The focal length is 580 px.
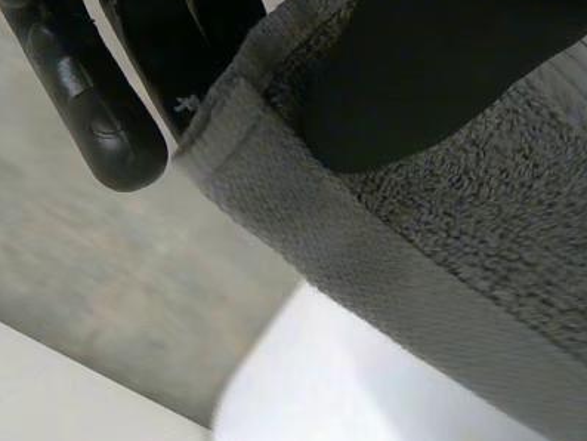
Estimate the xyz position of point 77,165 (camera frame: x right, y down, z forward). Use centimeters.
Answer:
(-18.8, -4.8, 49.8)

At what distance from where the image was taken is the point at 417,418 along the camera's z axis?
34.9cm

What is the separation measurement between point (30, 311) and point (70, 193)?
0.116m

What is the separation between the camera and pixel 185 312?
560 mm

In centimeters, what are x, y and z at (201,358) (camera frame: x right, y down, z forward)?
(-9.0, 13.5, 57.7)

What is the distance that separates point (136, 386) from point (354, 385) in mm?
250

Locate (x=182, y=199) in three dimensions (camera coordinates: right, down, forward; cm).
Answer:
(-10.1, -2.0, 52.9)

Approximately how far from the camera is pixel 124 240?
0.526m

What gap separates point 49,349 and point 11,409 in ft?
0.322

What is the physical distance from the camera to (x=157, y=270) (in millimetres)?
542

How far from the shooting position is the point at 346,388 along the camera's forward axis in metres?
0.423

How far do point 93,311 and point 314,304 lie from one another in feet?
0.666

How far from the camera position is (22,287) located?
1.692 feet

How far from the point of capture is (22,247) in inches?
19.92

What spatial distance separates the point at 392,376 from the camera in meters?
0.389

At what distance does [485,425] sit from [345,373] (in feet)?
0.463

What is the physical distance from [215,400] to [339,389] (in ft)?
0.659

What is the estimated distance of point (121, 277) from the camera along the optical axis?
0.535 m
